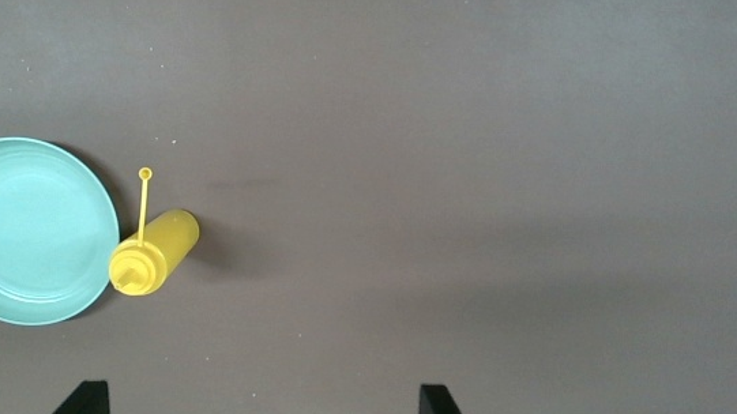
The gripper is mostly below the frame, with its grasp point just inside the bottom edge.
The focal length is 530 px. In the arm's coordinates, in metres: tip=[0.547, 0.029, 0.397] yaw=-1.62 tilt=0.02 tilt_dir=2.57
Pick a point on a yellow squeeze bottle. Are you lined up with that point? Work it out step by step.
Yellow squeeze bottle: at (145, 259)
Going straight down, the gripper lands at: (295, 209)
Error right in the image ~ -0.115 m
Error up in the image ~ -0.017 m
Image right, in the arm's axes = (cos(yaw), sin(yaw)) = (cos(-1.62), sin(-1.62)) = (-0.049, -0.999)
Image up, in the arm's axes = (-sin(yaw), cos(yaw)) = (0.999, -0.049)
Move = error right * image right + error up * image up = -0.115 * (-0.049, -0.999) + (-0.017) * (0.999, -0.049) = (-0.011, 0.116) m
Goal = tip + move = (0.547, 0.029) + (-0.011, 0.116) = (0.536, 0.145) m
Distance to move = sqrt((-0.011)**2 + 0.116**2) = 0.117 m
Lined up (within 0.02 m)? 0.117 >= 0.02, so no
